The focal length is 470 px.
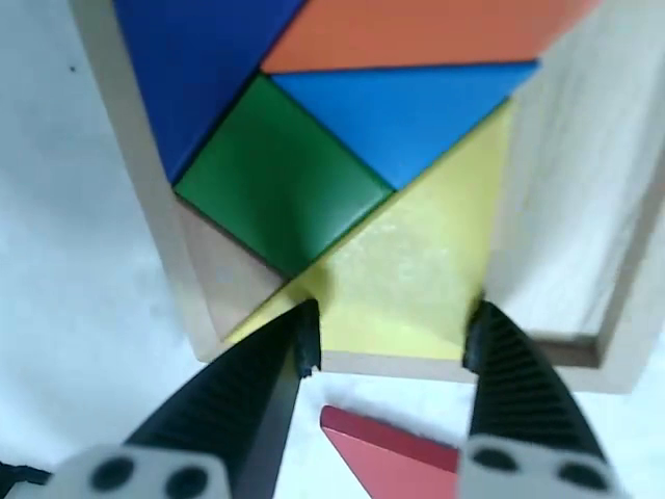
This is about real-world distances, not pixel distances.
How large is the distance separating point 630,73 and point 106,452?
4.96 inches

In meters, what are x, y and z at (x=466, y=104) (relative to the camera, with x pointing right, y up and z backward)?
(0.028, 0.033, -0.106)

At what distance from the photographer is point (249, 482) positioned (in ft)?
0.272

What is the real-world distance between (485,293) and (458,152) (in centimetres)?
5.0

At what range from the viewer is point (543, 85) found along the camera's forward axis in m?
0.105

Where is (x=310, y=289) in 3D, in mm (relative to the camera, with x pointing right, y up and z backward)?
(-11, -13, -152)

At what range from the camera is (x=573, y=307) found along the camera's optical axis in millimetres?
144

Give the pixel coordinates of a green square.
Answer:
(281, 187)

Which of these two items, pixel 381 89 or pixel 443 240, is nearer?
pixel 381 89

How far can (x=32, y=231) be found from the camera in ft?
0.548

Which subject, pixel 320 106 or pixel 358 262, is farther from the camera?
pixel 358 262

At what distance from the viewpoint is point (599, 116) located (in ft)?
0.355

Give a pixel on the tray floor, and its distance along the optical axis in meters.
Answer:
[565,209], 0.124 meters

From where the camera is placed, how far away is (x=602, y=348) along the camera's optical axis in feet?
0.479

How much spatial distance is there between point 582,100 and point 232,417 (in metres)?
0.101

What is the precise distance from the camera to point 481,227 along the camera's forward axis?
126 millimetres

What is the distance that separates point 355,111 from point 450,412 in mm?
129

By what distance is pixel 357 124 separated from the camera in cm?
11.4

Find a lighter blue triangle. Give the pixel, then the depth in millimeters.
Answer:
[404, 109], 109 millimeters

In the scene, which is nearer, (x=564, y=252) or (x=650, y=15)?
(x=650, y=15)
